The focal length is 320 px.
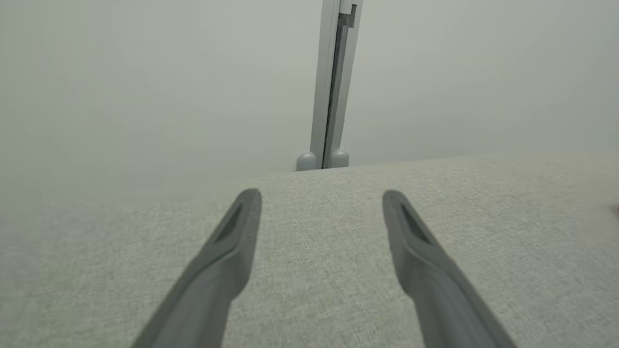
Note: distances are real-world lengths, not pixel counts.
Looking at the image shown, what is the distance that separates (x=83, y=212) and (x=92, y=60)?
1.007 ft

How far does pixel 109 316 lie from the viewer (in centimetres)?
16.1

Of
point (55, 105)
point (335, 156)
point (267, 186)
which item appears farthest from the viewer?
point (335, 156)

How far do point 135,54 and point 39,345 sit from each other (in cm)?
42.0

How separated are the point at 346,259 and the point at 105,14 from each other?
1.501 feet

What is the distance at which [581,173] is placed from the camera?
0.34 metres

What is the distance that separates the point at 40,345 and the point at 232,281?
5.21 inches

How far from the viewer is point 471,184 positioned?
299 millimetres

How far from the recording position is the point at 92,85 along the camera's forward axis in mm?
467

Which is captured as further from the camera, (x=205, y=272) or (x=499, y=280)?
(x=499, y=280)

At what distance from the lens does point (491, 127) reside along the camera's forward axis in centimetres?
71.4

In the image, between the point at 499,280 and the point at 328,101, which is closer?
the point at 499,280

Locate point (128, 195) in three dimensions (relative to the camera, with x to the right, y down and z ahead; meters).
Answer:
(-0.148, 0.017, 0.271)

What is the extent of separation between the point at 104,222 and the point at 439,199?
261 millimetres

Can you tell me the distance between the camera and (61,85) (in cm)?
45.7

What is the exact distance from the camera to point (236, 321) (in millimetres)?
159

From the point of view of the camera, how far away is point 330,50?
1.764 ft

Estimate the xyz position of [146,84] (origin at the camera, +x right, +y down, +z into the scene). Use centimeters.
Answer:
(-23.8, -13.3, 48.5)

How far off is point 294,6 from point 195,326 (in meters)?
0.51

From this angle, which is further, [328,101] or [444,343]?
[328,101]

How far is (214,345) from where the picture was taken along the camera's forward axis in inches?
2.73

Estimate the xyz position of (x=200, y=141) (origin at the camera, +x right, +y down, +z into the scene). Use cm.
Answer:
(-18.1, -5.6, 54.8)

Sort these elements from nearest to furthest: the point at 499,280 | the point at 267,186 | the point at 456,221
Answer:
the point at 499,280 → the point at 456,221 → the point at 267,186
